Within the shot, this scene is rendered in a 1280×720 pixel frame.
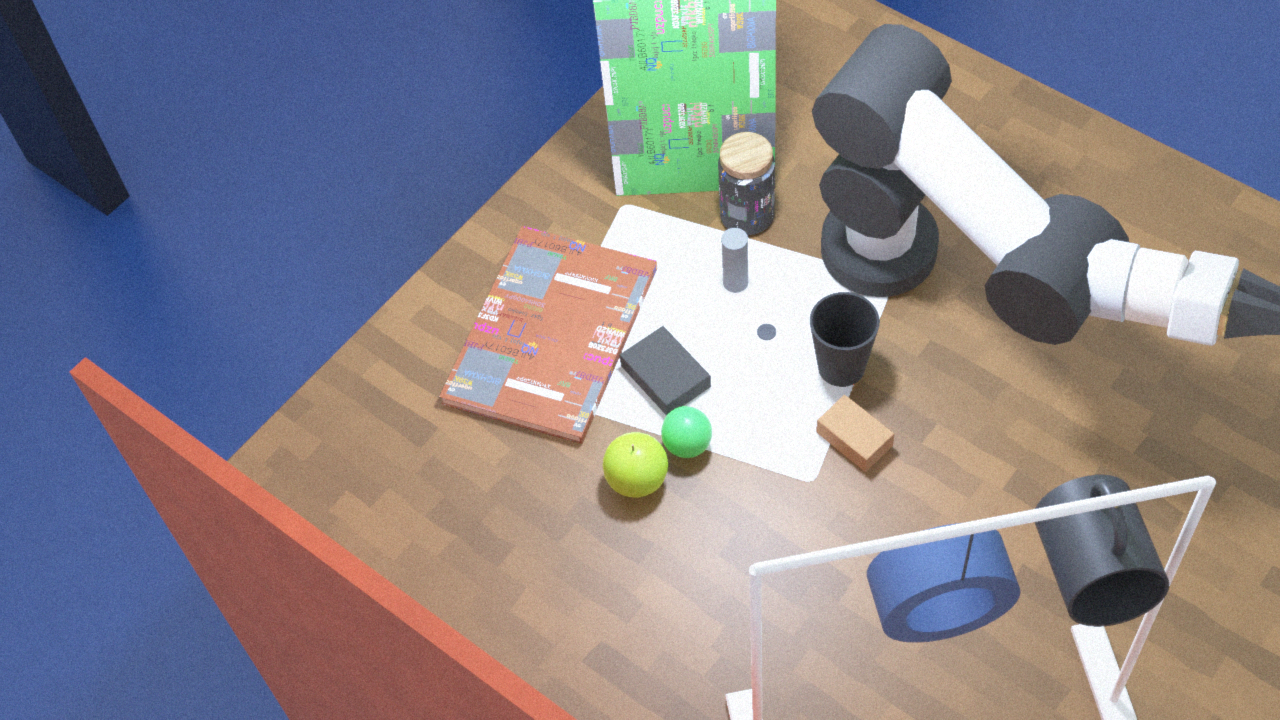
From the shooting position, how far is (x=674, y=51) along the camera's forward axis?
1830 mm

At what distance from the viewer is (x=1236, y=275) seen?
165.7 centimetres

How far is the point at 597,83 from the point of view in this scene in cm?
320.5

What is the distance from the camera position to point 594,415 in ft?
6.147

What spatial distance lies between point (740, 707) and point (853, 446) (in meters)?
0.302

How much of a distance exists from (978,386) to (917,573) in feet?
1.741

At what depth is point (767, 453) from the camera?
183.6cm

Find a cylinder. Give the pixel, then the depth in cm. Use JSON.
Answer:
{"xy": [735, 260], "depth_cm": 189.7}

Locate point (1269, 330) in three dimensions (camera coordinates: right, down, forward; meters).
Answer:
(0.574, -0.027, 1.593)

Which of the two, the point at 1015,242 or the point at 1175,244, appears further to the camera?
the point at 1175,244

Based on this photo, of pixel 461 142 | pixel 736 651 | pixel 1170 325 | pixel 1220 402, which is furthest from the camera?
pixel 461 142

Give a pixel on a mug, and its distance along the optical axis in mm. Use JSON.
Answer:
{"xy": [1102, 554], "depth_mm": 1320}

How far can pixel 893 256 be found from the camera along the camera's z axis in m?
1.915

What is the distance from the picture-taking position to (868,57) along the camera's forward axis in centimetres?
172.6

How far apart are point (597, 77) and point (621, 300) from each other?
4.455 feet

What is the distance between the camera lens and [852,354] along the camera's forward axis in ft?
5.919

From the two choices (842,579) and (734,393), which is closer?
(842,579)

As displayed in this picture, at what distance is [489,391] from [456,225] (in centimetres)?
120.8

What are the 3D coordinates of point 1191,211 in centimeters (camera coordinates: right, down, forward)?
(62.3, -16.8, 197.2)
